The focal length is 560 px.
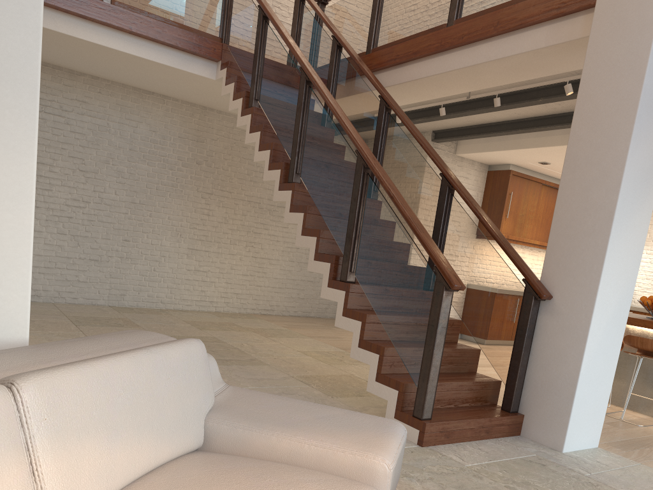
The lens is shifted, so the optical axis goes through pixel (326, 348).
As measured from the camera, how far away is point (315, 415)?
215cm

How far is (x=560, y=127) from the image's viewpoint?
21.2 ft

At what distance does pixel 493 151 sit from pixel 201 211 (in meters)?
4.22

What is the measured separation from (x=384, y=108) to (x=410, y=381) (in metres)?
2.93

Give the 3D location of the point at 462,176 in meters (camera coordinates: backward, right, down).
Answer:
(-8.56, 2.09, -2.65)

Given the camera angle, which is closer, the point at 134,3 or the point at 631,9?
the point at 631,9

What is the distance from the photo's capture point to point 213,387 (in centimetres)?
225

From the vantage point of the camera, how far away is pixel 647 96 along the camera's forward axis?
346 centimetres

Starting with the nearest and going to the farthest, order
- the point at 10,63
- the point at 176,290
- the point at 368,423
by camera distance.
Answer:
the point at 10,63
the point at 368,423
the point at 176,290

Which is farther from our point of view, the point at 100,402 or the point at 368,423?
the point at 368,423

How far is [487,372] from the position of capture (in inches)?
257

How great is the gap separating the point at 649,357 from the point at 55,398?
5501 millimetres

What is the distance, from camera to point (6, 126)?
5.48 feet

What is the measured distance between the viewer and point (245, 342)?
6.27 m

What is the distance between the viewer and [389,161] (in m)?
5.26

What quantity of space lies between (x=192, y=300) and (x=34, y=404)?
7.10 m

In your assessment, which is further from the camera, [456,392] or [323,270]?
[323,270]

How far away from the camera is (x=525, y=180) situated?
8766mm

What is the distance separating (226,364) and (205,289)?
11.5 ft

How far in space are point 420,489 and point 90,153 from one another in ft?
20.7

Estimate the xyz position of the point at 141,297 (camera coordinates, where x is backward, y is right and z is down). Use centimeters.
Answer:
(-781, -259, -72)

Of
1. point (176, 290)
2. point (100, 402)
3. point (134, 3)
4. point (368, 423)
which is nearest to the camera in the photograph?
point (100, 402)

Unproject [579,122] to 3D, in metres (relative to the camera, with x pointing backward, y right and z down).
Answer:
(-3.75, 1.71, -1.52)
